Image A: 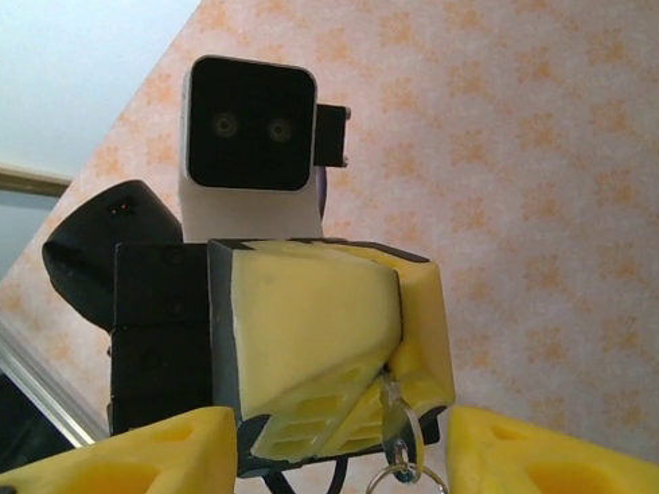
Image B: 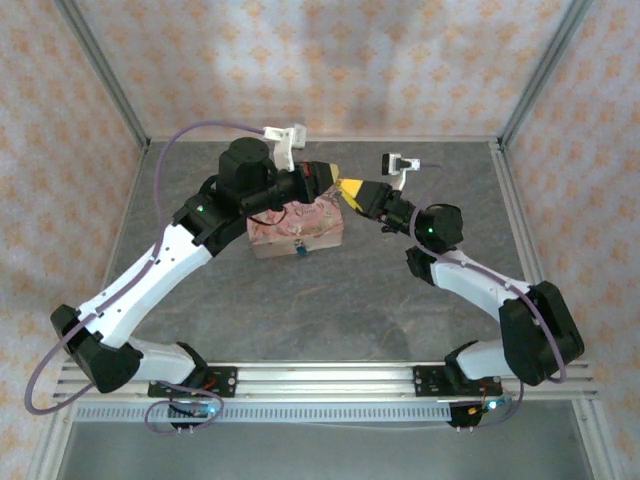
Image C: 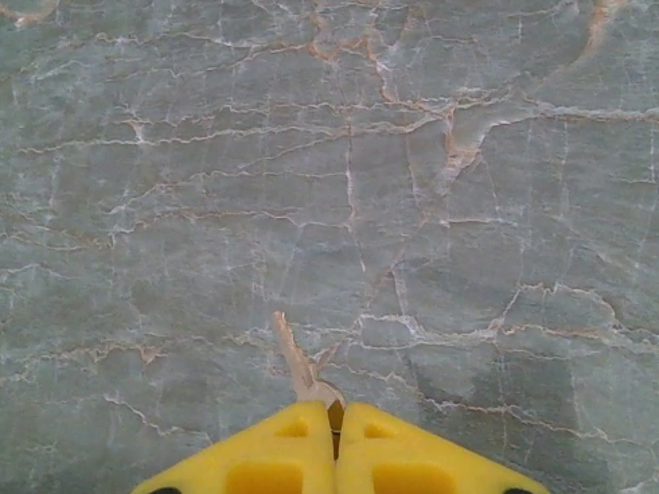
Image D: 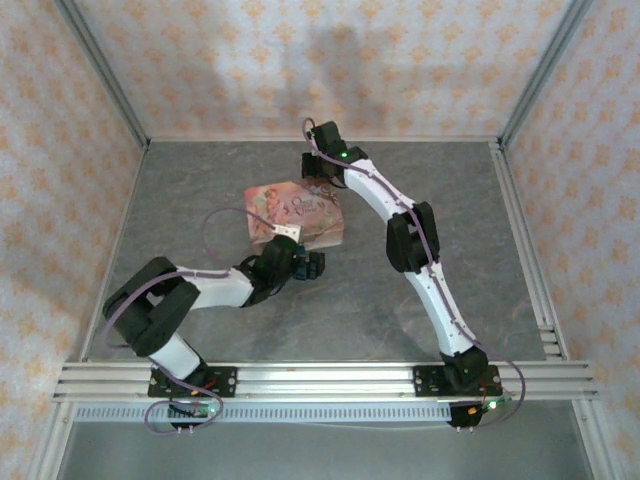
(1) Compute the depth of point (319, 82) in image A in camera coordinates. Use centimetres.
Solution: 76.1
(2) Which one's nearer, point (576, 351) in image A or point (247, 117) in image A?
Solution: point (247, 117) in image A
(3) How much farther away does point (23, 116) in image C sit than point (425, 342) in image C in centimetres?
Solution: 8.8
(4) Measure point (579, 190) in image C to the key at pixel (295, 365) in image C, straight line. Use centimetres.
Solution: 10.9
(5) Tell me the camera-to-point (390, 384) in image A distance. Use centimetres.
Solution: 10.2
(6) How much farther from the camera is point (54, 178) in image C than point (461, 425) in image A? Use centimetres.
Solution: 15.4
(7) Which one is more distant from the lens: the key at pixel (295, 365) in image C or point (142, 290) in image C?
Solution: point (142, 290) in image C
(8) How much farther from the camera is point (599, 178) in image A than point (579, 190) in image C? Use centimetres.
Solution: 51.5
